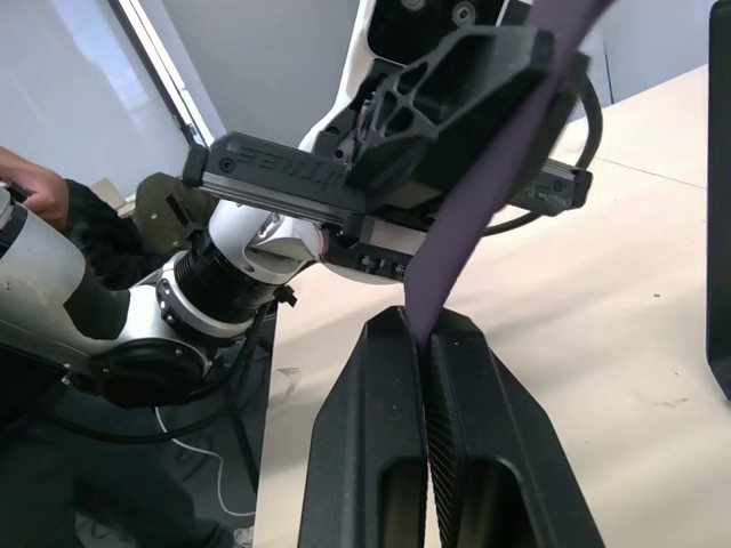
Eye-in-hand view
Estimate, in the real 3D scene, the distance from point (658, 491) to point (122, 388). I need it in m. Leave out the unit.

0.29

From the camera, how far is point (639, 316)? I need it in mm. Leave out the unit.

281

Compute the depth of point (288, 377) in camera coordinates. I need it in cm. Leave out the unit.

37

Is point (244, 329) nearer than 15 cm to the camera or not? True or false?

false

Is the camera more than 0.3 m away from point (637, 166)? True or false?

true

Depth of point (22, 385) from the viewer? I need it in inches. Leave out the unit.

11

